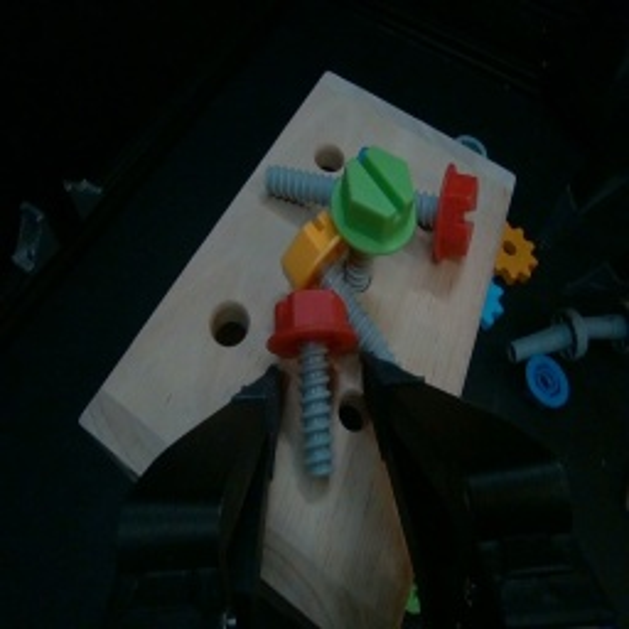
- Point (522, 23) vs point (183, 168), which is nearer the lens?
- point (183, 168)
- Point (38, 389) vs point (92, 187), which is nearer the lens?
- point (38, 389)
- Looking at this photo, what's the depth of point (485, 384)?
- 0.269 m
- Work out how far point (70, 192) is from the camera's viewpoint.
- 0.275 m
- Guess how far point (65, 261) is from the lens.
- 0.275 m
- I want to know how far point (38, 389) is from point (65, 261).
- 0.072 m
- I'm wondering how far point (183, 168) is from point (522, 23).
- 0.389 m
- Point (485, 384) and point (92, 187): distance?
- 0.305 m
